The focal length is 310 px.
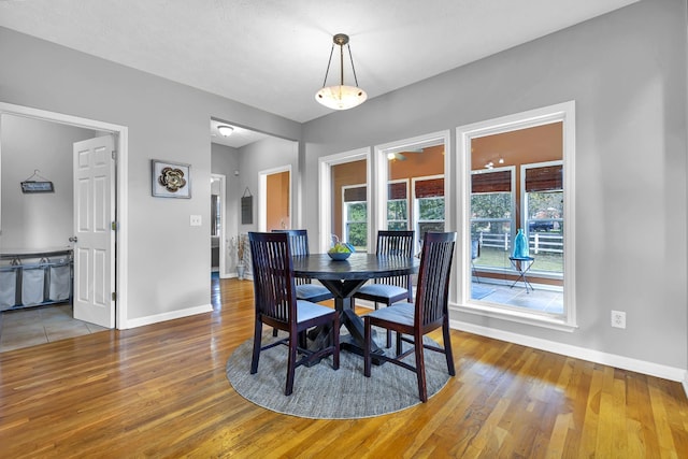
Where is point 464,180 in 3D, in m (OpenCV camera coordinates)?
(1.23, -0.50, 3.18)

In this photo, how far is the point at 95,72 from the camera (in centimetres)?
299

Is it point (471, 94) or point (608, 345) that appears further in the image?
point (471, 94)

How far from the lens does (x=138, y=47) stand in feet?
9.32

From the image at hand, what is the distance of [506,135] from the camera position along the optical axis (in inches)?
120

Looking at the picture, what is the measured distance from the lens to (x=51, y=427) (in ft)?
5.34

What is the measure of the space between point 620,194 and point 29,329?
5.38 m

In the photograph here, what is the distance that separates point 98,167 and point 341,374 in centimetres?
324

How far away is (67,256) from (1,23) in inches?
108

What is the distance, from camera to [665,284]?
2.17 metres

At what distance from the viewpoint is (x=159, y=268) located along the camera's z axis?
3416 millimetres

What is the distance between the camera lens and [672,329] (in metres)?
2.15

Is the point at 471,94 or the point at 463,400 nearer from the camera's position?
the point at 463,400

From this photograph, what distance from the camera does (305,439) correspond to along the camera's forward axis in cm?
153

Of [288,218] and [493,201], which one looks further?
[288,218]

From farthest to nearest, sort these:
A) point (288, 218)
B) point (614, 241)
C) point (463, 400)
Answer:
point (288, 218) > point (614, 241) > point (463, 400)

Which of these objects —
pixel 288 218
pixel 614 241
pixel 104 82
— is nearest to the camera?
pixel 614 241

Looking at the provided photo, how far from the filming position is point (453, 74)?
3225mm

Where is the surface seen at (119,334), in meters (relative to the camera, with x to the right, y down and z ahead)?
(-2.15, 1.01, 3.01)

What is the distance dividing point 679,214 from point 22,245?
6.79 m

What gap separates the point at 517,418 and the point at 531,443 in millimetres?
194

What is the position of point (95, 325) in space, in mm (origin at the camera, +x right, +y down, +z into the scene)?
(-2600, 1000, 3277)

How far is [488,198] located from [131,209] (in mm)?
3661
